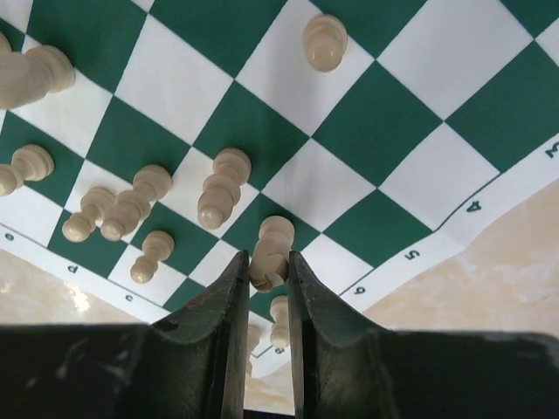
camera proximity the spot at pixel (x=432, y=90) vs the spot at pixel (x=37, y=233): spot at pixel (x=432, y=90)
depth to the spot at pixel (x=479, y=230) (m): 0.161
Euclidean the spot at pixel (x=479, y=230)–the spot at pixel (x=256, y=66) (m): 0.126
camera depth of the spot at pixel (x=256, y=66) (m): 0.129
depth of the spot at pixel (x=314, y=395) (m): 0.061
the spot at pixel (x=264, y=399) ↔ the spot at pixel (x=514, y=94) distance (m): 0.263
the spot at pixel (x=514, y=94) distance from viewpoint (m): 0.126
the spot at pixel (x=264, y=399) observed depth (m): 0.272
